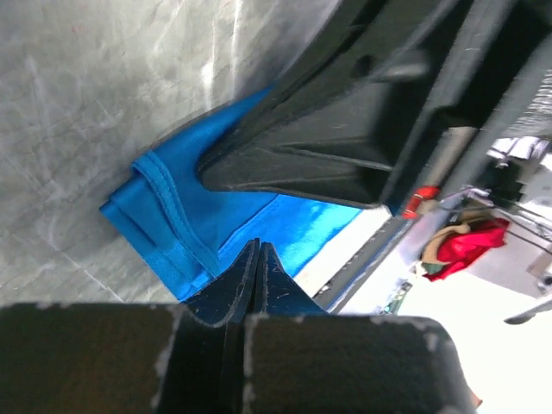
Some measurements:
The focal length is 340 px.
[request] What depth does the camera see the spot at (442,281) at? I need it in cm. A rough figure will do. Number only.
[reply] 111
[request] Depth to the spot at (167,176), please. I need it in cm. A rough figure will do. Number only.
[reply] 13
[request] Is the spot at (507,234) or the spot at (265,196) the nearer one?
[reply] spot at (265,196)
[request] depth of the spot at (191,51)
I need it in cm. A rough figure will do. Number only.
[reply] 12
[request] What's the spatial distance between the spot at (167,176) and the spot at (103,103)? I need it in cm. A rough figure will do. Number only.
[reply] 3
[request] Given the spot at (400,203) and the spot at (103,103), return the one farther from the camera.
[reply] spot at (400,203)
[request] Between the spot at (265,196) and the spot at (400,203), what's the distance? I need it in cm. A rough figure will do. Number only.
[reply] 8
